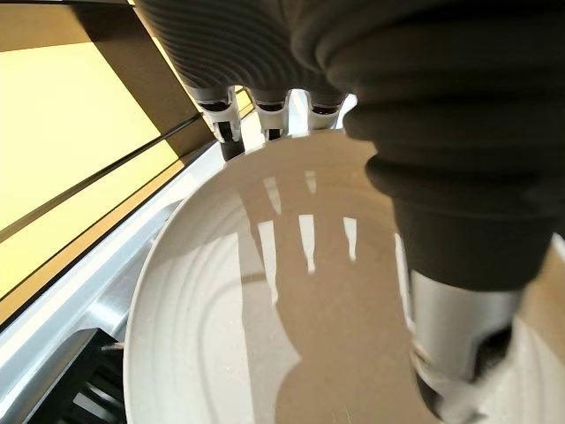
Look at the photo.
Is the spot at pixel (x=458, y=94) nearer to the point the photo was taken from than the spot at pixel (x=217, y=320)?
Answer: yes
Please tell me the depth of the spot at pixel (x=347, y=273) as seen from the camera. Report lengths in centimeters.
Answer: 14.7
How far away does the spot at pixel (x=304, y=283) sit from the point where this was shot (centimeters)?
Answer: 14.6
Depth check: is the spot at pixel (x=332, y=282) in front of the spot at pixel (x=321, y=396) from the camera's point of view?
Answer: no
